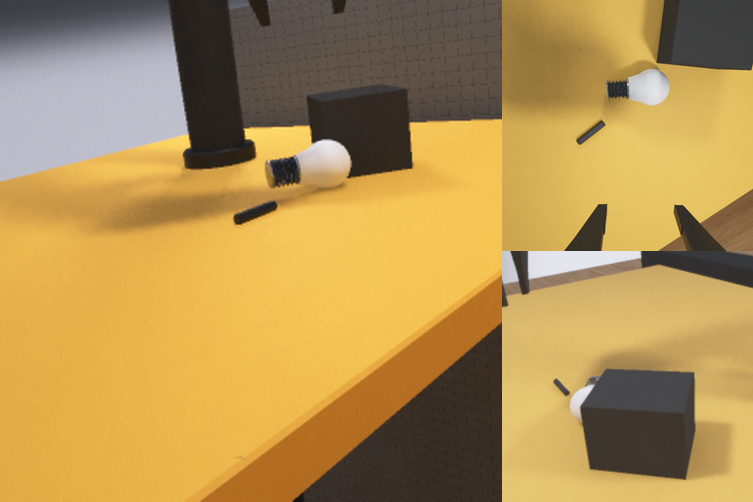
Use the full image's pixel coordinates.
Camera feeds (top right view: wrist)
what depth is the box at (711,33) at
A. 0.100 m
B. 0.053 m
C. 0.189 m
C
quick check: the spot at (563,121) or the bulb at (641,88) closer to cam?
A. the spot at (563,121)
B. the bulb at (641,88)
B
At what distance from the camera does the spot at (611,166) appear?
A. 0.302 m
B. 0.585 m
A
Estimate depth: the spot at (705,75).
A. 0.169 m
B. 0.273 m
B
